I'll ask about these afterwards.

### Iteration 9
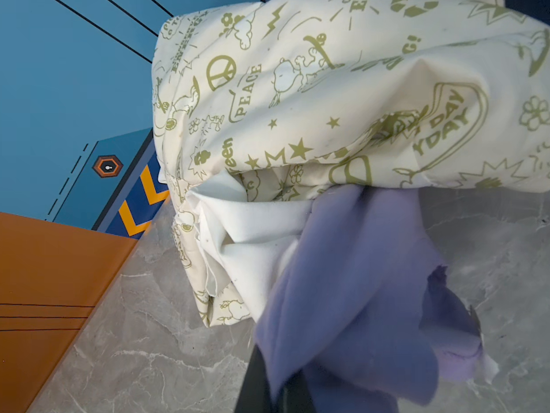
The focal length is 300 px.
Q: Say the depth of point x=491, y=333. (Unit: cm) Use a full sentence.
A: By my estimate, point x=491, y=333 is 22.5 centimetres from the camera.
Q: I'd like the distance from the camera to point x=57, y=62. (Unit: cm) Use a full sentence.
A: The range from the camera to point x=57, y=62 is 39.7 centimetres.
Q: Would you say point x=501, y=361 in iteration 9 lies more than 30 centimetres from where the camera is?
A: Nope.
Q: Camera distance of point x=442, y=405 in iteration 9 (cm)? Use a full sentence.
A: The camera is separated from point x=442, y=405 in iteration 9 by 23.5 centimetres.

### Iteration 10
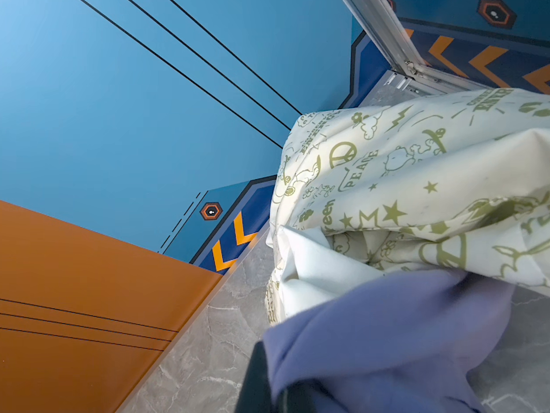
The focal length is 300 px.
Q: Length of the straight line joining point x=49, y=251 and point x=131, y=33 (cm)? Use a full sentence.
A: The Euclidean distance from point x=49, y=251 to point x=131, y=33 measures 39.6 centimetres.
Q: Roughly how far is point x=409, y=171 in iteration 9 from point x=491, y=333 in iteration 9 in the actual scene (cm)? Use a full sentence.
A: The actual distance between point x=409, y=171 in iteration 9 and point x=491, y=333 in iteration 9 is close to 18.0 centimetres.
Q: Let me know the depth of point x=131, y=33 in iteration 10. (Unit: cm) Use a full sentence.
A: Seen from the camera, point x=131, y=33 in iteration 10 lies at a depth of 41.0 centimetres.

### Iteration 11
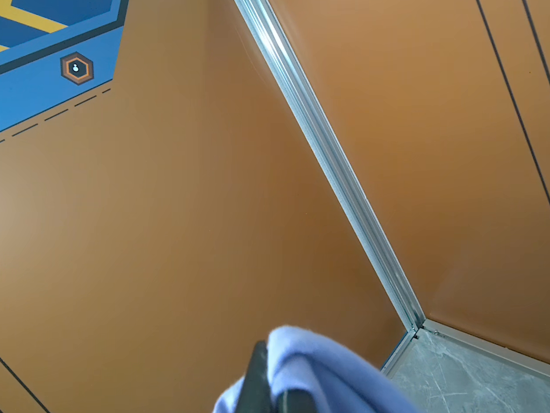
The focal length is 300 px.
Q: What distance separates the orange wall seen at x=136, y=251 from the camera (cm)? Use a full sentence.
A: The distance between the lens and the orange wall seen at x=136, y=251 is 48.9 centimetres.
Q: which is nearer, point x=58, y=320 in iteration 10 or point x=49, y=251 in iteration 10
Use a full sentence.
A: In the depth comparison of point x=58, y=320 in iteration 10 and point x=49, y=251 in iteration 10, the closer one is point x=49, y=251 in iteration 10.
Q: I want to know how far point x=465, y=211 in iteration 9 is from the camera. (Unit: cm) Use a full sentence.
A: Along the camera's viewing axis, point x=465, y=211 in iteration 9 is 24.9 centimetres out.

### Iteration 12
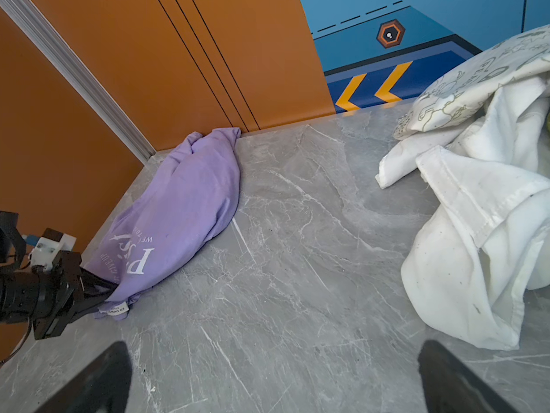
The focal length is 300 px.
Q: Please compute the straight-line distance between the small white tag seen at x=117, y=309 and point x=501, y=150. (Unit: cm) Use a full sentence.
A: The straight-line distance between the small white tag seen at x=117, y=309 and point x=501, y=150 is 55.6 centimetres.
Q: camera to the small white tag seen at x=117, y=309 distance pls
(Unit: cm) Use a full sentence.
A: From where the picture was taken, the small white tag seen at x=117, y=309 is about 50.1 centimetres away.
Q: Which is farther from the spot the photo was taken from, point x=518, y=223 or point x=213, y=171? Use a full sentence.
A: Between point x=518, y=223 and point x=213, y=171, the one lying at greater depth is point x=213, y=171.
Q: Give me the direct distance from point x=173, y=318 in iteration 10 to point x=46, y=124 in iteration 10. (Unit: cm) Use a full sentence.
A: The Euclidean distance from point x=173, y=318 in iteration 10 to point x=46, y=124 in iteration 10 measures 50.1 centimetres.
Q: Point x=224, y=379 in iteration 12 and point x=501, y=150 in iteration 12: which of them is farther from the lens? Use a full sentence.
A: As for point x=224, y=379 in iteration 12 and point x=501, y=150 in iteration 12, the farther away is point x=224, y=379 in iteration 12.
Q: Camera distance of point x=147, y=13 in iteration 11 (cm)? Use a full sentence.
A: The camera is separated from point x=147, y=13 in iteration 11 by 48.8 centimetres.
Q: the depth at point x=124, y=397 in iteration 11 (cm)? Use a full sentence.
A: Looking through the camera, point x=124, y=397 in iteration 11 is about 48.8 centimetres away.
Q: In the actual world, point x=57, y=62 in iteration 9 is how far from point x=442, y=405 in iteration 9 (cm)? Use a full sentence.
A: Measured in 3D, the distance from point x=57, y=62 in iteration 9 to point x=442, y=405 in iteration 9 is 56.1 centimetres.
